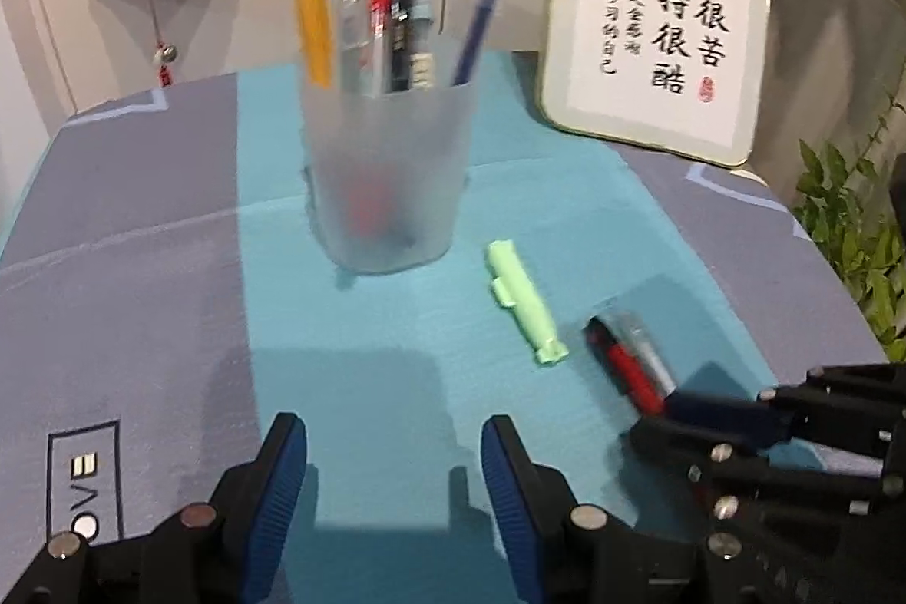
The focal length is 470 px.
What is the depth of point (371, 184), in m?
0.181
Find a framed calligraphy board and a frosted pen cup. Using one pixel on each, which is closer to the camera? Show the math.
Framed calligraphy board: at (654, 37), depth ≈ 26.5 cm
Frosted pen cup: at (386, 175), depth ≈ 17.8 cm
Compare the depths: 17.8 < 26.5
Closer to the camera: frosted pen cup
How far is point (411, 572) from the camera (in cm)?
14.4
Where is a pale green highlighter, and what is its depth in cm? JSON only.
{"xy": [524, 297], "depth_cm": 20.7}
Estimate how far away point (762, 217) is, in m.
0.274
